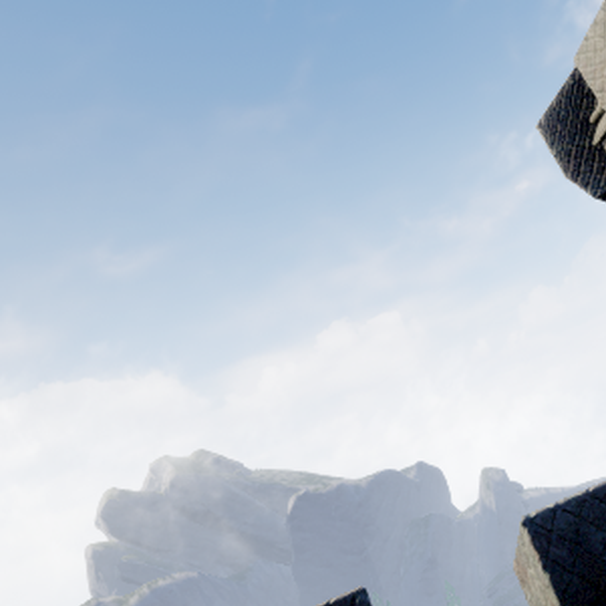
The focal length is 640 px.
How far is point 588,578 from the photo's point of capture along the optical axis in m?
6.36

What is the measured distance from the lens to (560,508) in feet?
21.5

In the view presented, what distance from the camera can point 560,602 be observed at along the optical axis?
633cm

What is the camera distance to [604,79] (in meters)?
9.05

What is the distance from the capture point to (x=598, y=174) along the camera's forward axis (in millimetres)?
10680

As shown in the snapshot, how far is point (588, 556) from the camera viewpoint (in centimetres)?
641

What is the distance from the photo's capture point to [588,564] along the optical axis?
21.0 feet
